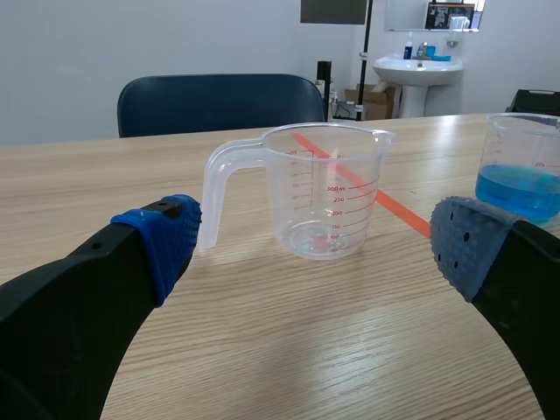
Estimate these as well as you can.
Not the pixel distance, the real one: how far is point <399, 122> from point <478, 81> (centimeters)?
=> 205.6
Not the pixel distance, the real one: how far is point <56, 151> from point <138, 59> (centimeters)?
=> 140.7
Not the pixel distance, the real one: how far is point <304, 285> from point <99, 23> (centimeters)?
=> 178.9
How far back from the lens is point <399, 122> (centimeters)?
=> 68.8
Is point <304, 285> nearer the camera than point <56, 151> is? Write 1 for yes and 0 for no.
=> 1
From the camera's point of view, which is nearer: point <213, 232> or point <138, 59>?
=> point <213, 232>
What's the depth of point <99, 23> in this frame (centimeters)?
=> 152.5
